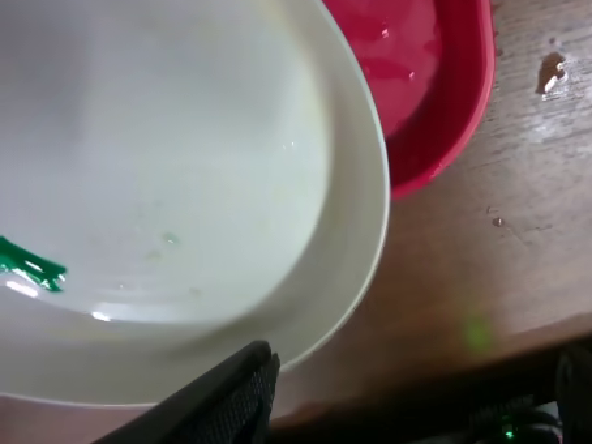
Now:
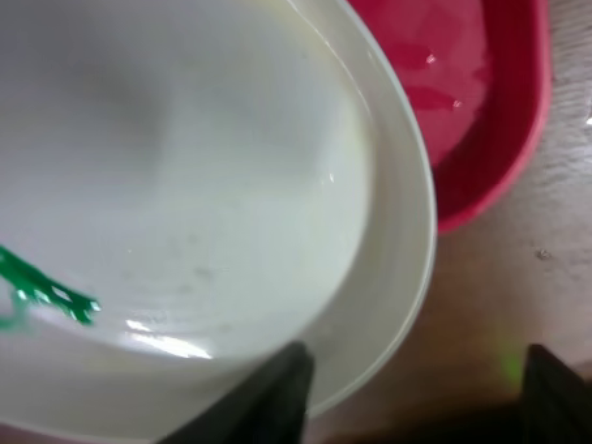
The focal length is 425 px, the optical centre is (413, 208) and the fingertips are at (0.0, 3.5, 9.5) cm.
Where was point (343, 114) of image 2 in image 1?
[301, 82]
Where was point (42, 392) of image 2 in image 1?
[13, 359]
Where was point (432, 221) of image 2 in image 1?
[386, 187]
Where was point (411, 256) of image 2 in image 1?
[368, 217]
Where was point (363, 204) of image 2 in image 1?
[323, 171]
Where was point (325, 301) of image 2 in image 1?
[291, 265]
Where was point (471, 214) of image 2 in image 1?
[427, 181]
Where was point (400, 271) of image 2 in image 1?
[359, 232]
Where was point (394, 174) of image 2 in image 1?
[352, 140]
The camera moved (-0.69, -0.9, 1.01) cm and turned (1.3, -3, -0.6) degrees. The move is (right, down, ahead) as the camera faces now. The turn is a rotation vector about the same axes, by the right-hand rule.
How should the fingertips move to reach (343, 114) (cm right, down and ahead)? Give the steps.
In image 1: (301, 82)
Lens distortion: small
With the camera's turn undone = (301, 82) rotated by (-1.3, 3, 0.6) degrees = (326, 93)
Parallax in y = 93 − 114 = -21 px
Pixels from centre = 93 − 208 = -115 px
Depth = (focal length × move down − pixels from centre × move ahead) / parallax = (425 × (-0.9) − (-115) × 1.01) / (-21) = (-382.5 − (-116.15)) / (-21) = -266.35 / (-21) = 12.7 cm
Right of the camera = (x − centre x) × depth / focal length = (343 − 413) × 12.7 / 425 = -2.1 cm
Down from the camera = (y − centre y) × depth / focal length = (114 − 208) × 12.7 / 425 = -2.8 cm
Offset = (right, down, depth) − fingertips = (-2.1, -2.8, 12.7) − (0.0, 3.5, 9.5) = (-2.1, -6.3, 3.2) cm
Would closing now pinch that exact spot? no
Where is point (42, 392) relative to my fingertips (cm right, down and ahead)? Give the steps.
In image 1: (13, 359)
Lens distortion: small
With the camera's turn undone = (13, 359) rotated by (-1.3, 3, 0.6) degrees = (49, 359)
Parallax in y = 359 − 392 = -33 px
Pixels from centre = 359 − 208 = 151 px
Depth = (focal length × move down − pixels from centre × move ahead) / parallax = (425 × (-0.9) − 151 × 1.01) / (-33) = (-382.5 − 152.51) / (-33) = -535.01 / (-33) = 16.2 cm
Right of the camera ≈ -14.3 cm
Down from the camera ≈ 7.1 cm
Offset = (right, down, depth) − fingertips = (-14.3, 7.1, 16.2) − (0.0, 3.5, 9.5) = (-14.3, 3.6, 6.7) cm
Would closing now pinch that exact spot? no
